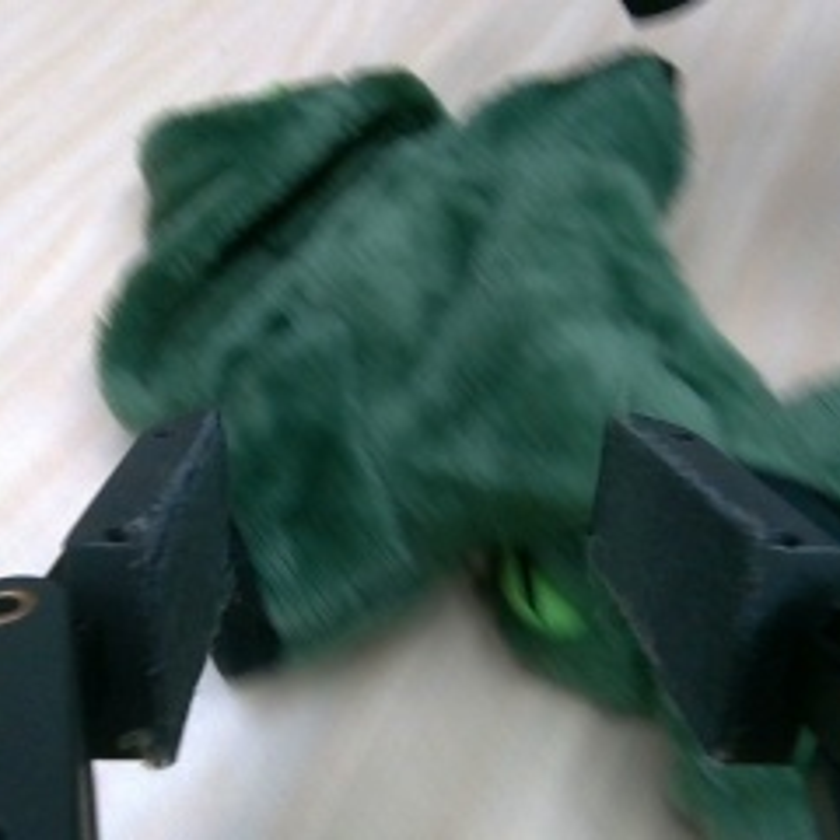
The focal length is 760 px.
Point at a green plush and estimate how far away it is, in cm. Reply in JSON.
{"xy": [404, 292], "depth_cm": 16.4}
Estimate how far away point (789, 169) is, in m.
0.252
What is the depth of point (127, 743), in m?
0.074
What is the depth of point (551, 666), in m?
0.164
